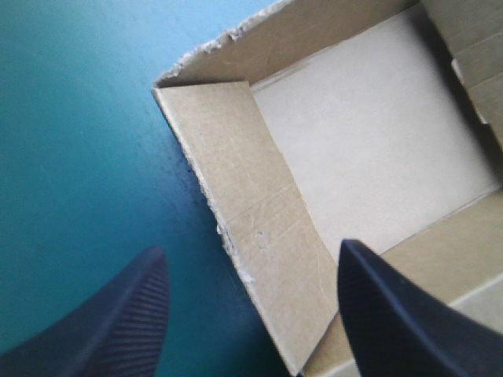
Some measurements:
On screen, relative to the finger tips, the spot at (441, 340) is lower.
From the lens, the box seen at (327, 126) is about 33.0 centimetres away.
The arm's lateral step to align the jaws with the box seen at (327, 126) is 6.7 centimetres right.
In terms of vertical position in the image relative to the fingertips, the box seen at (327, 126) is further up.
